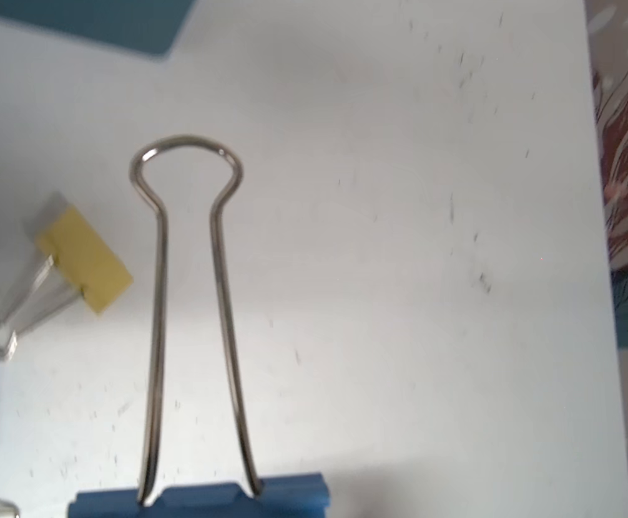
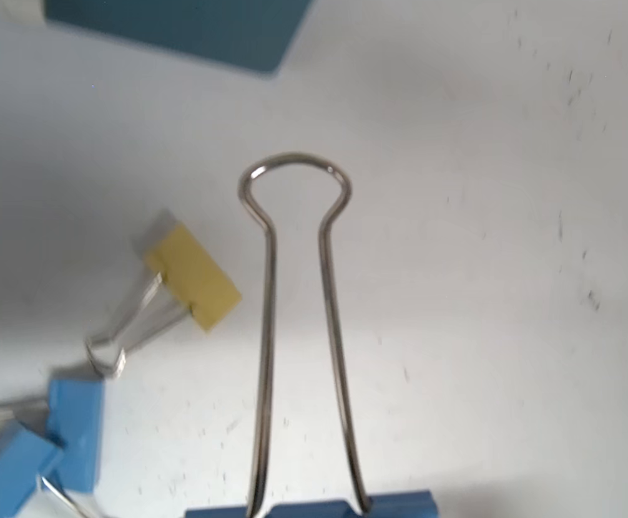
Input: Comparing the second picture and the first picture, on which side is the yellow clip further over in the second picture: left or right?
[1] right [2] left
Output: 1
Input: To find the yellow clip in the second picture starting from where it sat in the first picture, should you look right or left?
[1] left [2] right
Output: 2
